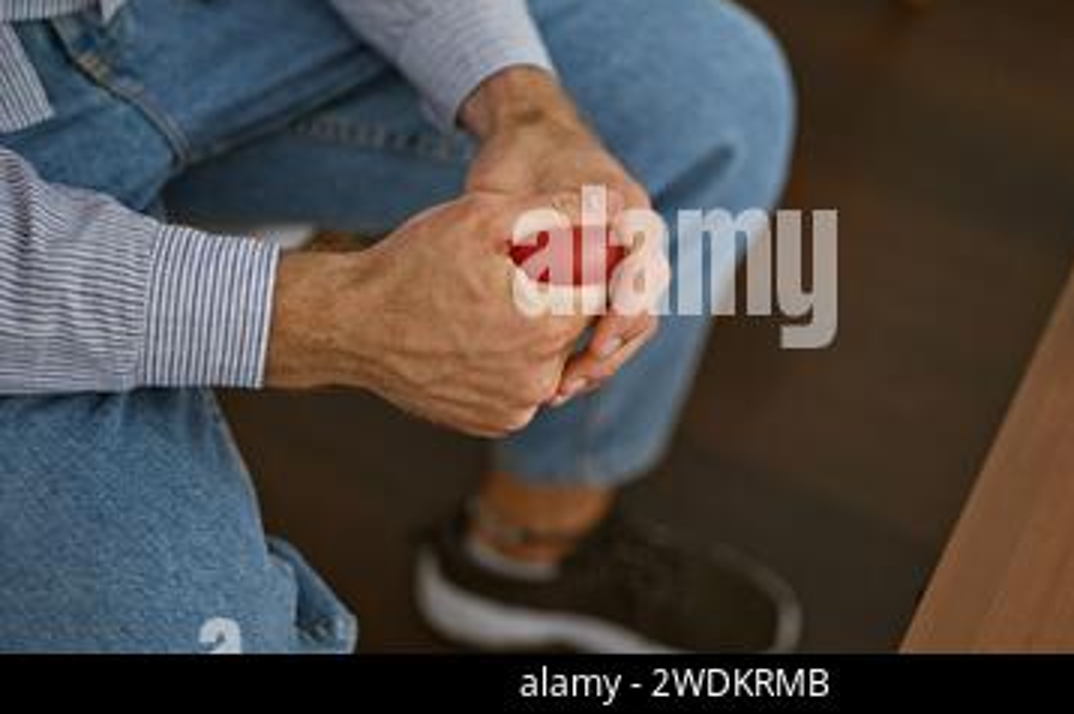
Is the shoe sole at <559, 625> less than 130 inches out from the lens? Yes.
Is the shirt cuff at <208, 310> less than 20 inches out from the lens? No.
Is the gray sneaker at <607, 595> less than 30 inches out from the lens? No.
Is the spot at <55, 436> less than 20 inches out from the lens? No.
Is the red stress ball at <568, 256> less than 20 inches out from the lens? No.
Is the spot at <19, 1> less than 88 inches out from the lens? Yes.
